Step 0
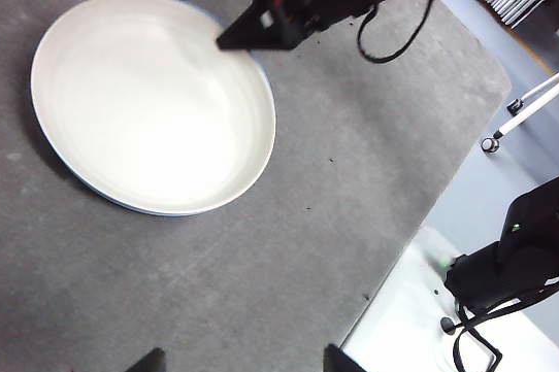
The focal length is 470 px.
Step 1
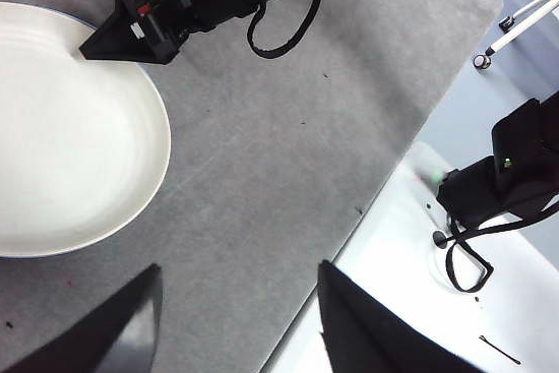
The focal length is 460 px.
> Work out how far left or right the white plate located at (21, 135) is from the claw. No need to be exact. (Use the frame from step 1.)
Left 16 cm.
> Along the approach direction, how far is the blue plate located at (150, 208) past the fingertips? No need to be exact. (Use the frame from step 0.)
About 26 cm.
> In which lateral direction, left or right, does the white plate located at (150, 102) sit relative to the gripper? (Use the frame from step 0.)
Left.
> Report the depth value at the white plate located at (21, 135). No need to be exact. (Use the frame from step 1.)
About 33 cm.
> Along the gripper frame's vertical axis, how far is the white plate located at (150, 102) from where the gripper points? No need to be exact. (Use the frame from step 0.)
Up 5 cm.
